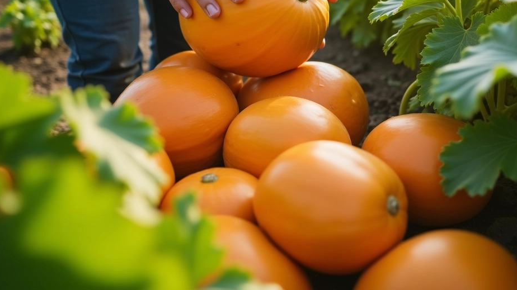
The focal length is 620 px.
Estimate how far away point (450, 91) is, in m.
0.85
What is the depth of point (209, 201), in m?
0.95
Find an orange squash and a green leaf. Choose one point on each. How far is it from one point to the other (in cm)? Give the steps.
Orange squash: pixel (332, 206), depth ≈ 87.2 cm
Green leaf: pixel (497, 63), depth ≈ 84.9 cm
Difference in the image plane ≈ 30.2 cm
Depth difference = 87.2 - 84.9 = 2.3 cm
Straight-line distance = sqrt(difference in the image plane^2 + depth difference^2) = sqrt(30.2^2 + 2.3^2) = 30.3 cm
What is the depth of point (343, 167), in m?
0.90
